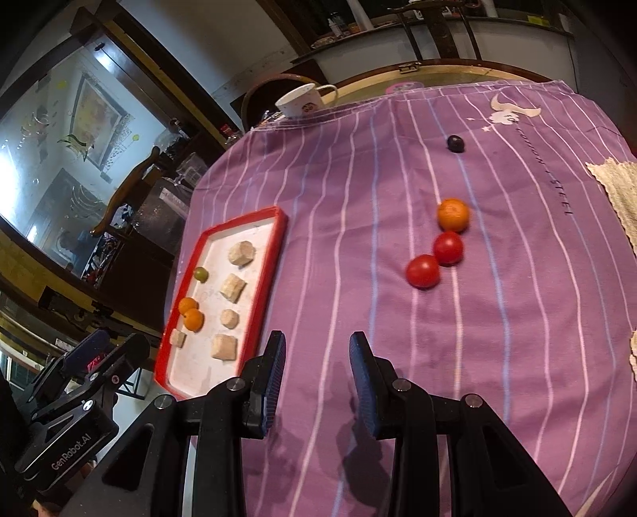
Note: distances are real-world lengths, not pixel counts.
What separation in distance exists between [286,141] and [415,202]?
0.363 meters

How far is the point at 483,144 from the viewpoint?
0.254 m

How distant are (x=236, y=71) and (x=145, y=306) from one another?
173.9cm

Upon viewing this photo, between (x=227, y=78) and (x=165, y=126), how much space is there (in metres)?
0.611

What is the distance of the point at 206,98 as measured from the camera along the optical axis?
1312 millimetres

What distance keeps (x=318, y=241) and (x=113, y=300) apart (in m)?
1.241

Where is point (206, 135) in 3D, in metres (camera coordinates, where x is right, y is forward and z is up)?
(-0.753, 1.374, 0.962)

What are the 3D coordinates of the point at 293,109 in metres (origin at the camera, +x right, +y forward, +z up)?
(-0.047, 0.441, 0.359)

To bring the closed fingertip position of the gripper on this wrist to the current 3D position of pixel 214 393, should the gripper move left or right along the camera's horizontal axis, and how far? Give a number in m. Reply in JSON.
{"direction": "left", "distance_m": 0.035}

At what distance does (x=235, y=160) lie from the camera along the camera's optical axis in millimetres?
498

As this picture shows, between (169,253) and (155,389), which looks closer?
(169,253)

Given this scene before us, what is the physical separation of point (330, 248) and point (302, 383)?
6.32 inches

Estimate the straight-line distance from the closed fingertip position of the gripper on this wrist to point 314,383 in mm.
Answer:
120

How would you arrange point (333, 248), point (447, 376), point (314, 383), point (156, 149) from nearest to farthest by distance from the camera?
point (447, 376) < point (314, 383) < point (333, 248) < point (156, 149)

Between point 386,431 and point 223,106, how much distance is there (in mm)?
2260

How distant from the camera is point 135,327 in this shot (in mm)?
1075

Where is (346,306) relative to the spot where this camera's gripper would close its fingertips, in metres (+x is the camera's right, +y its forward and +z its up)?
(0.031, 0.122, 0.003)

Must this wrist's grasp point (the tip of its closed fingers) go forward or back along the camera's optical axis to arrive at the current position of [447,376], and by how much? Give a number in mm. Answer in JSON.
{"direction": "forward", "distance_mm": 38}

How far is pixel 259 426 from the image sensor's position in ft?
0.206

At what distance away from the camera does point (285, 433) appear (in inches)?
8.29

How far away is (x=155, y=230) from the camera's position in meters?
0.721

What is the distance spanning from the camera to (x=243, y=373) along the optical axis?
8.6 centimetres

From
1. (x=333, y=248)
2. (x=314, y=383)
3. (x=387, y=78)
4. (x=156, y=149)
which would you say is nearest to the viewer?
(x=314, y=383)

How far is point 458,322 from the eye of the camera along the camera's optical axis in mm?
180

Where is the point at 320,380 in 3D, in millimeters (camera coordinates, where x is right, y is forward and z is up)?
(5, 225, -104)

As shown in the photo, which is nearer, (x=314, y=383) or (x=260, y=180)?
(x=314, y=383)

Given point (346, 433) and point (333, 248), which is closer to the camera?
point (346, 433)
